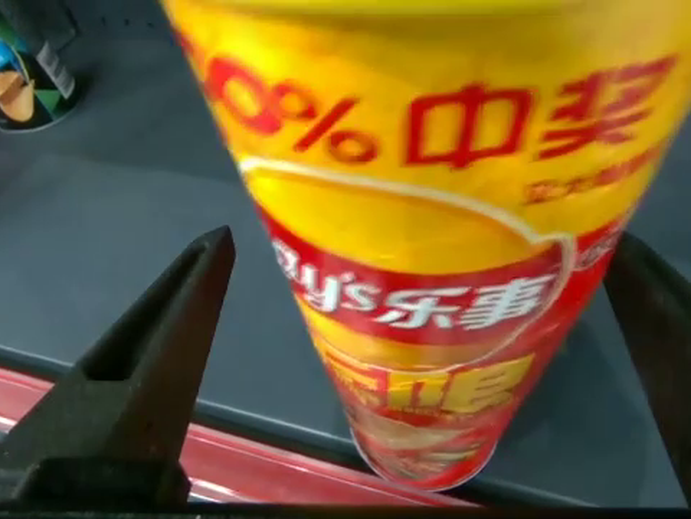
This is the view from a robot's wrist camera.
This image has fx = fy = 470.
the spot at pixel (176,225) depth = 30.8 cm
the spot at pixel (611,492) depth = 18.2 cm
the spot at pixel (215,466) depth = 23.4 cm
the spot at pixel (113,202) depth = 32.7 cm
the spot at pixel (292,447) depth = 21.8 cm
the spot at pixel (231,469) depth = 22.9 cm
